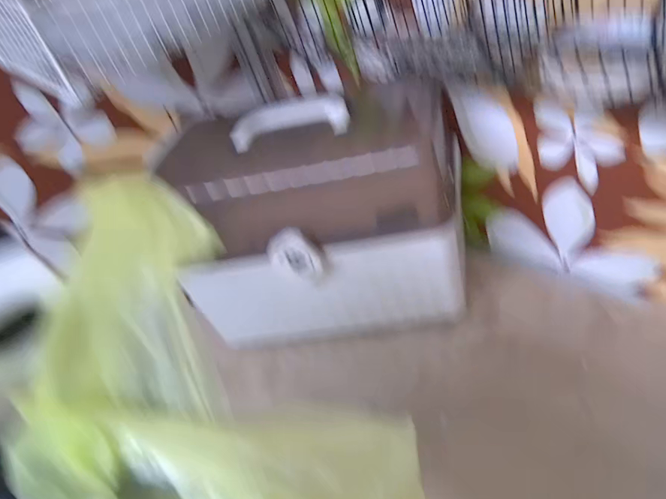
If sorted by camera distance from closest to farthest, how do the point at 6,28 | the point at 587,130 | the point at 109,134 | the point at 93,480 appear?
the point at 93,480, the point at 587,130, the point at 6,28, the point at 109,134

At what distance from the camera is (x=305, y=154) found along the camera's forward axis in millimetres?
507

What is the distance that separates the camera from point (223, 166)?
21.37 inches

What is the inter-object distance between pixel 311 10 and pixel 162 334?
57.8 cm

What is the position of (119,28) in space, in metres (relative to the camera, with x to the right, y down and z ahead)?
(-0.191, -0.190, 0.538)

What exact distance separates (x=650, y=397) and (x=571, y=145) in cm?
25.1

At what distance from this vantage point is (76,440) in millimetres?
177

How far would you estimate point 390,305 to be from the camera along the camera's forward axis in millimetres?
571

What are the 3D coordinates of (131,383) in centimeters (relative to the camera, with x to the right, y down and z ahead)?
(-6.5, 4.3, 18.2)

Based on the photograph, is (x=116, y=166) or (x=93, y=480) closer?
(x=93, y=480)

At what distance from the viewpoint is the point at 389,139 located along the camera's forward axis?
0.475 metres

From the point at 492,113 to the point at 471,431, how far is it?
32.5 cm

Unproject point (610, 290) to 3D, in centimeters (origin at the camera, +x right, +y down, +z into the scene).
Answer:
(33.1, 4.4, 55.1)

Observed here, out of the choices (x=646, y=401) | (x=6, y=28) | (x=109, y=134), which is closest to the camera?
(x=646, y=401)

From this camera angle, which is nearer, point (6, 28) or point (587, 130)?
point (587, 130)

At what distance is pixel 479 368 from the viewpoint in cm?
51.7

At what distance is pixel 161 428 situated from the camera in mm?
177

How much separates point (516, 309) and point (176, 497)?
1.535ft

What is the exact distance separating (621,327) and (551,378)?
0.320 feet

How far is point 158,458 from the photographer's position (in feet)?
0.565

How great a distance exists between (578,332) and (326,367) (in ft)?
0.947

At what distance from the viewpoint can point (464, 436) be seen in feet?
1.532

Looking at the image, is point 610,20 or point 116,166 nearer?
point 610,20
